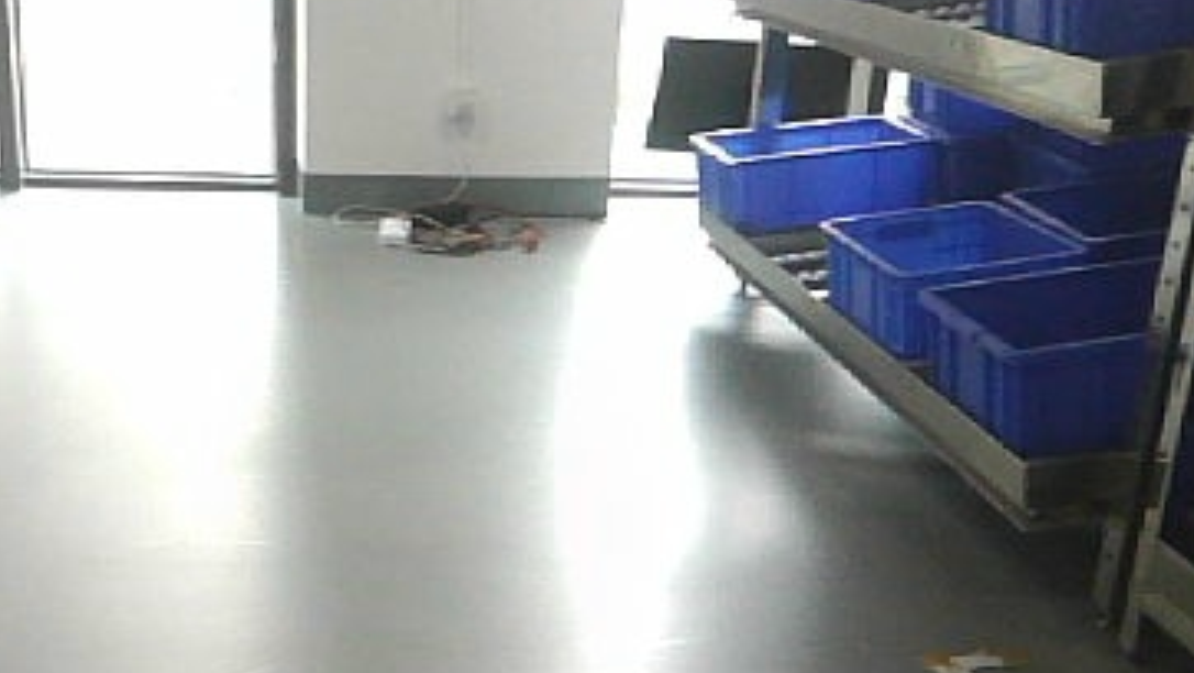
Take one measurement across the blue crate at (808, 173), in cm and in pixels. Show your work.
Actual span: about 50.4 cm
Edge pixels: (701, 184), (937, 161)
Apparent span = sqrt((937 - 701)^2 + (184 - 161)^2) = 237 px
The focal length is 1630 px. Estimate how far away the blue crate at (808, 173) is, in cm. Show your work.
Depth = focal length * actual span / apparent span = 1630 * 50.4 / 237 = 346.6 cm
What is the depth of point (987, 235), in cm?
299.2
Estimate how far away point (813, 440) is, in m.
3.001
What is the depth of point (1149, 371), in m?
2.165
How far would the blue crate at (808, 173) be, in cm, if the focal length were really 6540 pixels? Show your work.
Depth = focal length * actual span / apparent span = 6540 * 50.4 / 237 = 1390.8 cm
